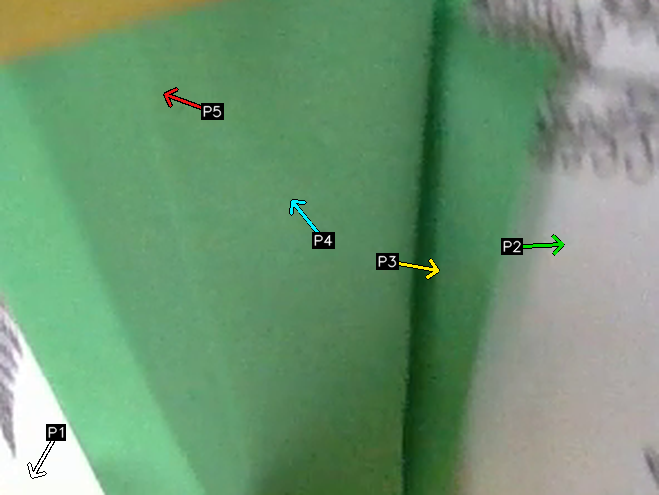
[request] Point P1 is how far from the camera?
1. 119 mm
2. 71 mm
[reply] 1.
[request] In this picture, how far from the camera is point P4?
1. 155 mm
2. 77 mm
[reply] 2.
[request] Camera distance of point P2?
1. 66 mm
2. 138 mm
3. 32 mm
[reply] 1.
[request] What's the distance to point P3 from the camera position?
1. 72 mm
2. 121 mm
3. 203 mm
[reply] 1.
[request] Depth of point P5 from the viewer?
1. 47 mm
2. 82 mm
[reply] 2.
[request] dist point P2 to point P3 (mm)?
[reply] 10 mm
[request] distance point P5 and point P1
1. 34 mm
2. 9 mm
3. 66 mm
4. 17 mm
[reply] 3.
